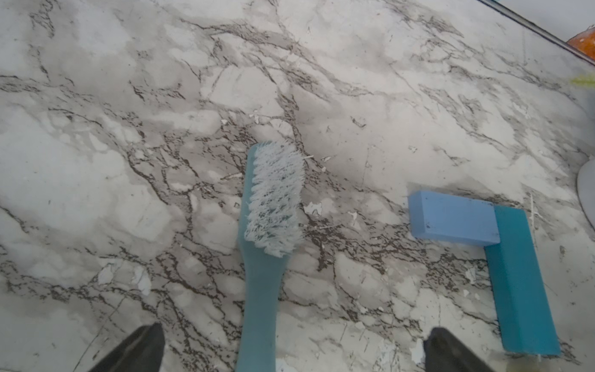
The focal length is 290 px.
Prompt: What is the direct line distance between the surface at (305,172) and the surface at (376,208)? I need it in cm. A rough figure will do.
Response: roughly 6 centimetres

Prompt: What's the camera depth reading for the surface at (314,240)? I need it in cm. A rough figure will do.
Response: roughly 19 centimetres

Prompt: Checking: how far is the surface at (476,308) from the surface at (551,52)? I need it in cm. A rough figure will do.
Response: roughly 32 centimetres

Prompt: Find the distance between the surface at (476,308) and the camera. I need it in cm. A rough figure will do.
Response: roughly 20 centimetres

Prompt: Need to know the nearer one: the surface at (305,172) or the surface at (551,52).
Response: the surface at (305,172)

Prompt: Can you tell how far the surface at (226,223) is from the camera? I need it in cm. A rough figure will do.
Response: roughly 17 centimetres

Prompt: Tell me how far into the scene the surface at (376,208) sits, measured from the camera. I need it in cm. A rough figure will do.
Response: roughly 21 centimetres

Prompt: Tell me the distance from the camera to the surface at (122,277). I need it in cm. A rough figure will do.
Response: roughly 15 centimetres

